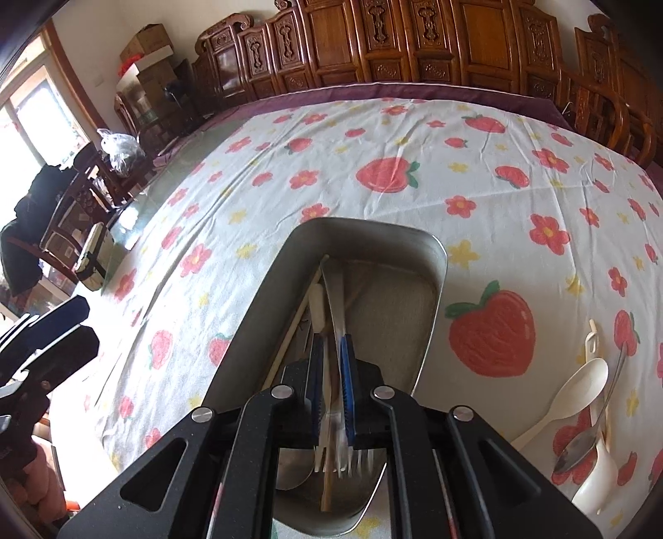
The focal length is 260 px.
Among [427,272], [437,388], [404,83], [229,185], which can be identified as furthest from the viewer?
[404,83]

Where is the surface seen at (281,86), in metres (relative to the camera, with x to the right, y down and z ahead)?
(-0.263, -1.047, 1.078)

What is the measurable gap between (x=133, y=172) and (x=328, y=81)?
1329 mm

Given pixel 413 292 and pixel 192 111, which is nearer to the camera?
pixel 413 292

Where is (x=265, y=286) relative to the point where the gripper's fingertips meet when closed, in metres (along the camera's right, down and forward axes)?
(-0.049, -0.032, 0.055)

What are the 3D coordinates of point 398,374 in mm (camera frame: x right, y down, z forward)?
(51, 69, 174)

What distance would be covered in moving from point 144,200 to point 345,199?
22.83 inches

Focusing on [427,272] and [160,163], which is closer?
[427,272]

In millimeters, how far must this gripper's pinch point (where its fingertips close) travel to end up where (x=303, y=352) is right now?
79

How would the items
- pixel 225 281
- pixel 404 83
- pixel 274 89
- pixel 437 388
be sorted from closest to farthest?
1. pixel 437 388
2. pixel 225 281
3. pixel 404 83
4. pixel 274 89

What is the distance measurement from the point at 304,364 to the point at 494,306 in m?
0.167

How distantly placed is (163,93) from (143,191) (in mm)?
1226

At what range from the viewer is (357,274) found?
228mm

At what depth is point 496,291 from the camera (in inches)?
7.26

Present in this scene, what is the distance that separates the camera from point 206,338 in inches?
9.27

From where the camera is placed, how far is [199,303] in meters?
0.264

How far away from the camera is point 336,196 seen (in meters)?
0.298

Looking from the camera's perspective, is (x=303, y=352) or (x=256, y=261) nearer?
(x=303, y=352)

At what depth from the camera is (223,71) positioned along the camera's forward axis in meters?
1.097

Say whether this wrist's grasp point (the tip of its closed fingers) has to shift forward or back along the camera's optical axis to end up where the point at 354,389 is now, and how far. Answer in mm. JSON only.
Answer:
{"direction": "back", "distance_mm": 47}

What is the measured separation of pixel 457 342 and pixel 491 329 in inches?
1.26

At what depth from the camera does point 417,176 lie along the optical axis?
0.930ft

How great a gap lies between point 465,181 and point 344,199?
0.150m

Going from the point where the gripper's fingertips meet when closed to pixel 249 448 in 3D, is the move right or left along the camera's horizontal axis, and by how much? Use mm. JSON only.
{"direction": "left", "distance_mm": 22}

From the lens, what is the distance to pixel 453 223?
0.764 ft

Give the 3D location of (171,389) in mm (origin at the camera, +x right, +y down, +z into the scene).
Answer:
(-166, 115, 212)

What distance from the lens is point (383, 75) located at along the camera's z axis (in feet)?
2.806
